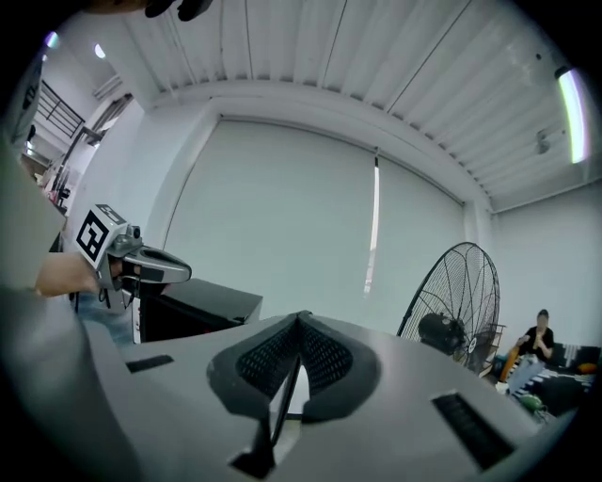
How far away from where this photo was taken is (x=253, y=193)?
1.048m

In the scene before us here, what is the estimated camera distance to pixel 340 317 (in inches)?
39.89

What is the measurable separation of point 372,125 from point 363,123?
0.095 meters

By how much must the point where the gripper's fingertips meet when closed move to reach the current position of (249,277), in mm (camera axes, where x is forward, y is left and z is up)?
(868, 362, -179)

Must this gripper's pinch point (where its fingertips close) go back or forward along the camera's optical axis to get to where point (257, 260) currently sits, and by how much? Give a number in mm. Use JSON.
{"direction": "forward", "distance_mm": 888}

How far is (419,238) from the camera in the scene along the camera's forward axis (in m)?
1.204

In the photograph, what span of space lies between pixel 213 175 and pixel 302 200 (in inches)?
31.32

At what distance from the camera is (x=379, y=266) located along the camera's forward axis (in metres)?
1.106

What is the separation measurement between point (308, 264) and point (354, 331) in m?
0.961

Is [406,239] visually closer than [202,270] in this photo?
No

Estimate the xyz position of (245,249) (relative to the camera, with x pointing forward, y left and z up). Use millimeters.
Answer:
(994, 401, -37)

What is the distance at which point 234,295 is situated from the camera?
558mm

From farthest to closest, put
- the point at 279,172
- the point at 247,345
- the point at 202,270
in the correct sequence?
the point at 279,172, the point at 202,270, the point at 247,345

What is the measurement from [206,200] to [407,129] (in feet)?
6.490

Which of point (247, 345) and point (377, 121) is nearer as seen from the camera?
point (247, 345)

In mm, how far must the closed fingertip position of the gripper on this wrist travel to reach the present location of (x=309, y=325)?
19

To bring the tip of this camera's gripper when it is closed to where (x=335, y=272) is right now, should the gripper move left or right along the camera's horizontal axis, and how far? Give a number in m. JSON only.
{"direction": "right", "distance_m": 0.267}

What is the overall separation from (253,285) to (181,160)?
1197 millimetres

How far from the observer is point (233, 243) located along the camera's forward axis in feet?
3.241

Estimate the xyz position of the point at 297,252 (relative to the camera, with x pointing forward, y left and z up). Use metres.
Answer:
(1.036, 0.025, -0.058)

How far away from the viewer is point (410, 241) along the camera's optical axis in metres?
1.181

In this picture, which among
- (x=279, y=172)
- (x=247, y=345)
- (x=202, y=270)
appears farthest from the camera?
(x=279, y=172)

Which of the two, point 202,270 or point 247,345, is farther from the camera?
point 202,270

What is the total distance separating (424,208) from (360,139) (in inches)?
40.14

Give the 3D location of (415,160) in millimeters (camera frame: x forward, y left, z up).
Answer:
(1214, -1293, 957)

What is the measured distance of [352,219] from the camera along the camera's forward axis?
1.123 metres

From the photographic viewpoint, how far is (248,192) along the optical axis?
3.427 feet
